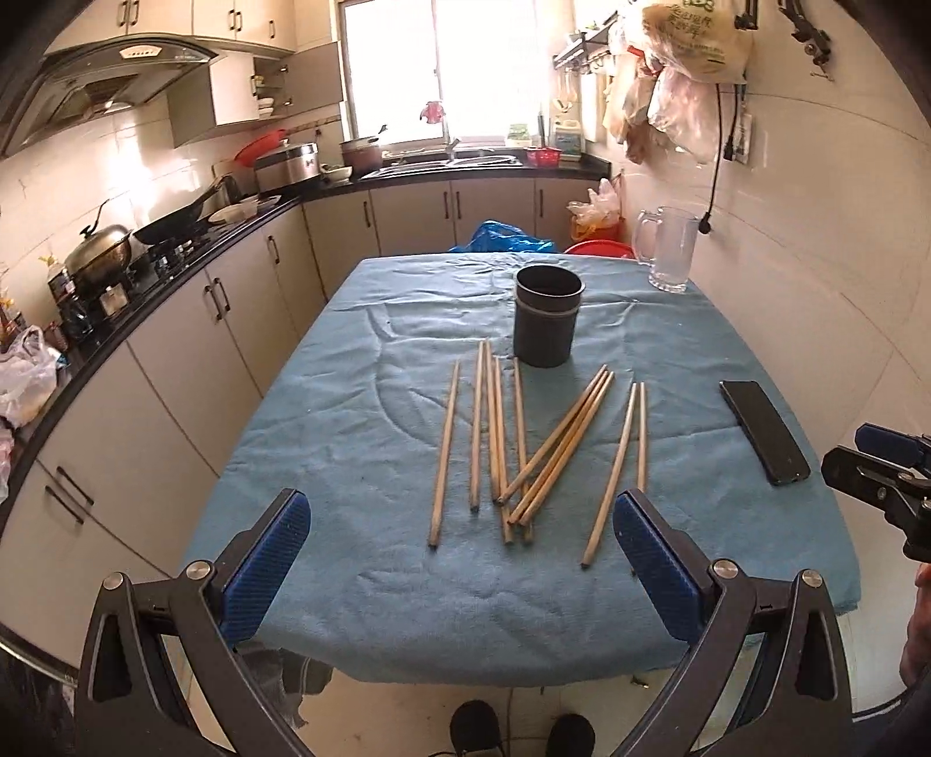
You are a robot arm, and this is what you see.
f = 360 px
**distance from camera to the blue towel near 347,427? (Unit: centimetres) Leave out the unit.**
36.7

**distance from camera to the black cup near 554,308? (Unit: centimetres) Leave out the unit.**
36.7

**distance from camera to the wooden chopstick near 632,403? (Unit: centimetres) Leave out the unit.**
36.6

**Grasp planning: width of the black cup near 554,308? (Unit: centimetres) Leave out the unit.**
6.9

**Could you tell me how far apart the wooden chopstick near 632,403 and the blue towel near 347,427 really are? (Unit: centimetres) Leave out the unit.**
31.2

